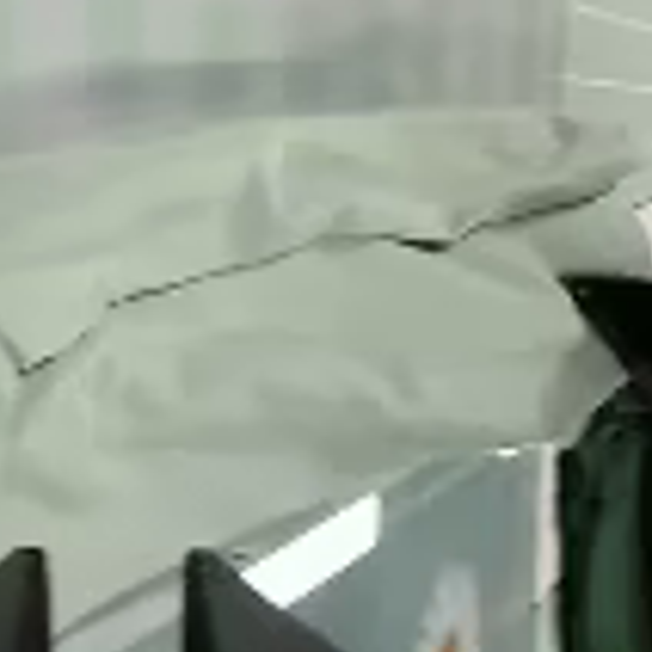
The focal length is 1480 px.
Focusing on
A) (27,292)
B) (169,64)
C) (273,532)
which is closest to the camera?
(27,292)

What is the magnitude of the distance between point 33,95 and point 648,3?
0.781m

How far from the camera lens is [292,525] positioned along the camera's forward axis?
0.659 metres

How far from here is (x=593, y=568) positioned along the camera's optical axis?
3.801 ft

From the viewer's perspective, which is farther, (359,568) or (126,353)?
(359,568)

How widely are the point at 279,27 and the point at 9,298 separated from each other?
0.683 feet

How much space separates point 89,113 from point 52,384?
8.9cm

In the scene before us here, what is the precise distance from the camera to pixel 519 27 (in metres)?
0.869

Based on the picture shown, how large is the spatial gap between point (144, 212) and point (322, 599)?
10.10 inches

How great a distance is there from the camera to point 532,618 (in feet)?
3.373

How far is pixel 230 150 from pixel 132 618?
0.592 feet

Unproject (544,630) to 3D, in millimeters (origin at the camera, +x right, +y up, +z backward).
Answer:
(153, -216, -1066)

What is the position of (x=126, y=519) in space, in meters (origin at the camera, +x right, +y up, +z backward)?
(-0.070, -0.068, -0.517)

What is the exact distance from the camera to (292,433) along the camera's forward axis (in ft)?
2.052

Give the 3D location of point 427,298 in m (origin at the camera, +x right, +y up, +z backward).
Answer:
(0.049, 0.013, -0.728)

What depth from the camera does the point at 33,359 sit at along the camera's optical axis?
45.0 cm

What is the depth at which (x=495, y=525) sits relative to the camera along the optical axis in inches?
36.84

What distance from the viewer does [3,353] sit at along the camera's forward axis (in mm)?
435

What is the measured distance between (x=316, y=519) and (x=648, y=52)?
59.9cm

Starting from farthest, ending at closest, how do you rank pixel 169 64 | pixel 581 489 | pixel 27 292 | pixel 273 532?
1. pixel 581 489
2. pixel 273 532
3. pixel 169 64
4. pixel 27 292

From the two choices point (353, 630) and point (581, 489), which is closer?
point (353, 630)

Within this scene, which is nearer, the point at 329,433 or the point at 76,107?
the point at 76,107

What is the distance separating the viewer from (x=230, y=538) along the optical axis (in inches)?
23.42
